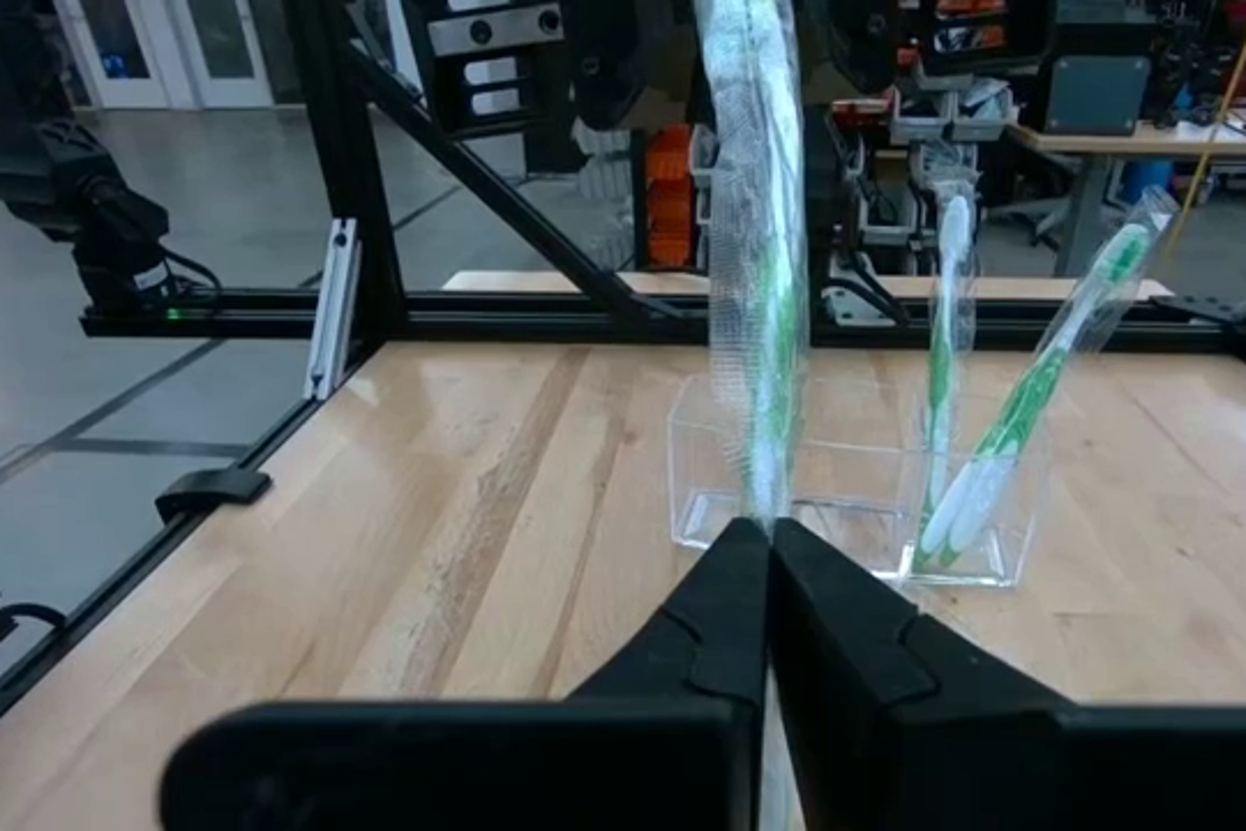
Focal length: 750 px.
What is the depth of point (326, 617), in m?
0.358
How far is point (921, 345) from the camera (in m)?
0.613
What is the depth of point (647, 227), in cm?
256.1
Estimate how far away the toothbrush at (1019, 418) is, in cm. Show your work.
Real size ≈ 17.7 cm
Endpoints: (937, 554), (1137, 225)
Size in the image = sqrt((1137 - 937)^2 + (554 - 225)^2) = 385 px
Depth = focal length * real size / size in the image = 750 * 17.7 / 385 = 34.5 cm
